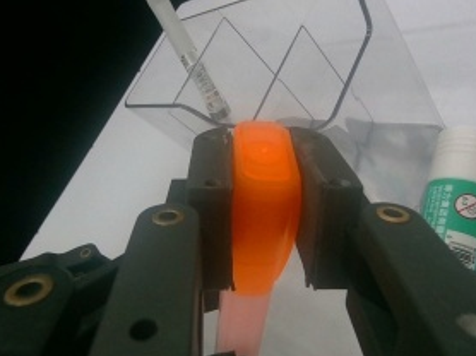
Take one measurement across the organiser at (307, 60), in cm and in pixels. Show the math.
Physical span ≈ 13.2 cm
Edge pixels: (187, 28), (430, 99)
Span in the image = √((430 − 187)² + (99 − 28)²) = 253 px
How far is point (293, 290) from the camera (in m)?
0.20
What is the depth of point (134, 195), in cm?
35.5
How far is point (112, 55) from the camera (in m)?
1.13
